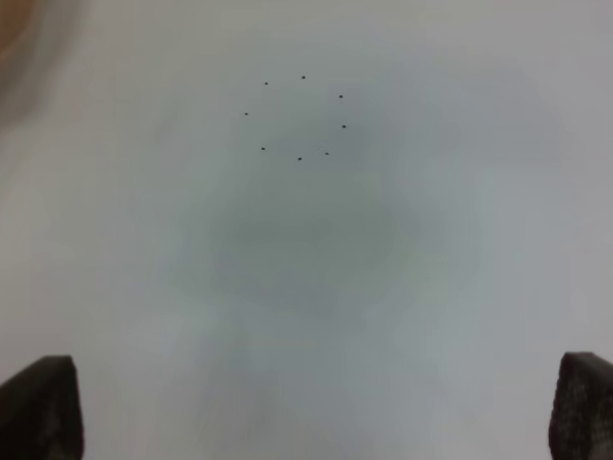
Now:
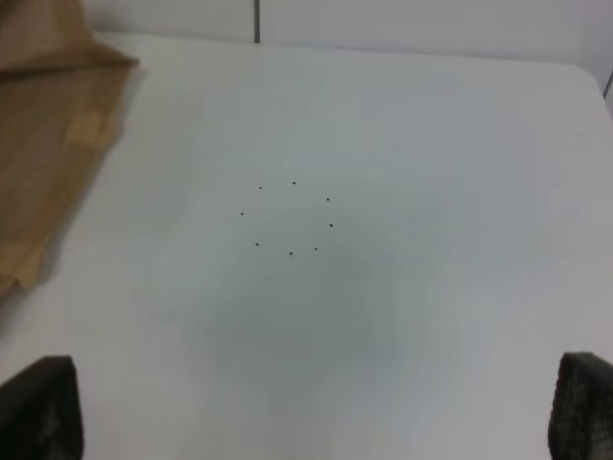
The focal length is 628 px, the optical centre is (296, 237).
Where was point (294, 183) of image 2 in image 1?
[301, 78]
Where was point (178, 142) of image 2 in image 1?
[171, 30]
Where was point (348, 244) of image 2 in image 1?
[361, 148]
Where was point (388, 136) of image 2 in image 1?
[406, 21]
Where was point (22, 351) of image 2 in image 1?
[15, 268]
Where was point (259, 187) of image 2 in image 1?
[263, 83]
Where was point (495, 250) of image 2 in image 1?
[521, 154]
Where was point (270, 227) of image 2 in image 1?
[275, 130]
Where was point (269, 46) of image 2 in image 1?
out of view
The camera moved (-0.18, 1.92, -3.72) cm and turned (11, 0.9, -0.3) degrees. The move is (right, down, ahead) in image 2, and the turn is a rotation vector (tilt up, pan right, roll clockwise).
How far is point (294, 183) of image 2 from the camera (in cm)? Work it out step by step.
Match in image 1: (301, 78)
Lens distortion: small
Corrected for the turn = (301, 78) rotated by (-11, -0.9, 0.3) degrees = (292, 202)
Disparity in y = 202 - 183 = 19 px
Pixels from centre = 202 - 237 = -35 px
Depth = (focal length * move down - pixels from centre * move ahead) / disparity = (628 * 1.92 - (-35) * (-3.72)) / 19 = (1205.76 - 130.2) / 19 = 1075.56 / 19 = 56.6 cm
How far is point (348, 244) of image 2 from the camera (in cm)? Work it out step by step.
Match in image 1: (361, 148)
Lens distortion: small
Corrected for the turn = (361, 148) rotated by (-11, -0.9, 0.3) degrees = (351, 270)
Disparity in y = 270 - 244 = 26 px
Pixels from centre = 270 - 237 = 33 px
Depth = (focal length * move down - pixels from centre * move ahead) / disparity = (628 * 1.92 - 33 * (-3.72)) / 26 = (1205.76 - (-122.76)) / 26 = 1328.52 / 26 = 51.1 cm
